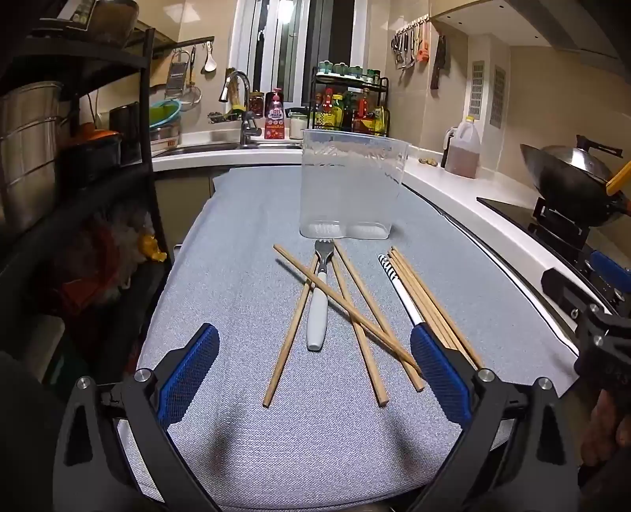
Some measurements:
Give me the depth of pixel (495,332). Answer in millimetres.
I'd estimate 205mm.

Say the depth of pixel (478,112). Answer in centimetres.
I'd say 71.5cm.

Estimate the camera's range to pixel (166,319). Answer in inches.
It's 7.7in away.

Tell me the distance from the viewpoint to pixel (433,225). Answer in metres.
0.428m from the camera.

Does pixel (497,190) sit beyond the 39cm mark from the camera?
yes

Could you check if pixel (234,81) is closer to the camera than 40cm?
no

